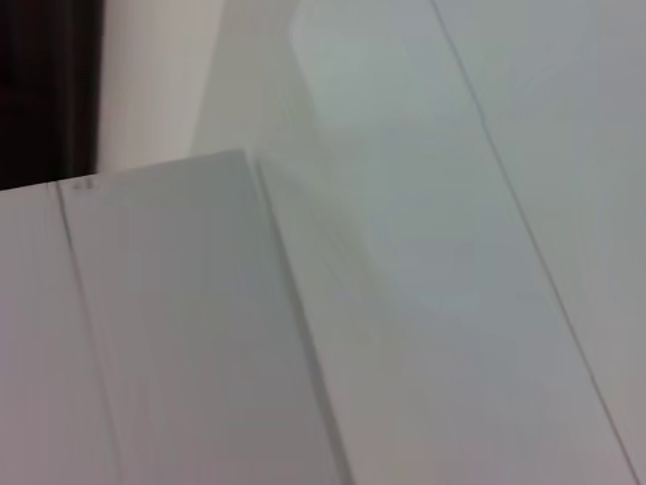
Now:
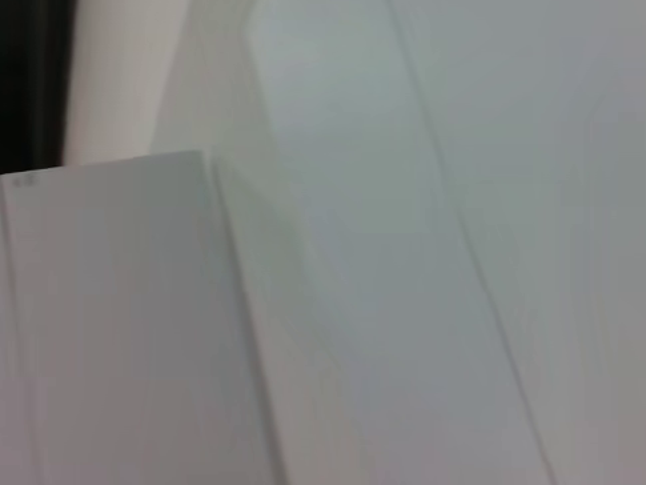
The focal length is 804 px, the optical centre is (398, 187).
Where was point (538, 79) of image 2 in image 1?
[579, 62]
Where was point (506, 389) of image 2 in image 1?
[559, 345]
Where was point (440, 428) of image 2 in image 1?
[496, 387]
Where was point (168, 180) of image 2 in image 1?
[214, 179]
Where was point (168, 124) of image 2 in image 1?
[208, 126]
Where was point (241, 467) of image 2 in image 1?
[299, 444]
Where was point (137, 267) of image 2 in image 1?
[191, 261]
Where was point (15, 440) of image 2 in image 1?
[88, 427]
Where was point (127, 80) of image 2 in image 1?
[163, 87]
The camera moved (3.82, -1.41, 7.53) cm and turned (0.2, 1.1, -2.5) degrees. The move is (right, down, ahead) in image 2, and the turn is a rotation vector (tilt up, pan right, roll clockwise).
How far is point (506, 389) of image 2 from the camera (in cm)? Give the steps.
Same point in image 1: (559, 345)
Lens distortion: small
Corrected for the turn = (559, 345) rotated by (-0.2, -1.1, 2.5) degrees = (536, 354)
Parallax in y = 354 − 389 = -35 px
Pixels from centre = 354 − 187 = 167 px
Depth = (focal length × move down − pixels from centre × move ahead) / parallax = (804 × (-1.41) − 167 × 7.53) / (-35) = (-1133.64 − 1257.51) / (-35) = -2391.15 / (-35) = 68.3 cm
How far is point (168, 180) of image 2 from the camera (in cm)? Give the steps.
Same point in image 1: (214, 179)
Lens distortion: small
Corrected for the turn = (214, 179) rotated by (-0.2, -1.1, 2.5) degrees = (198, 173)
Parallax in x = 198 − 168 = 30 px
Pixels from centre = 198 − 398 = -200 px
Depth = (focal length × move right − pixels from centre × move ahead) / parallax = (804 × 3.82 − (-200) × 7.53) / 30 = (3071.28 − (-1506)) / 30 = 4577.28 / 30 = 152.6 cm
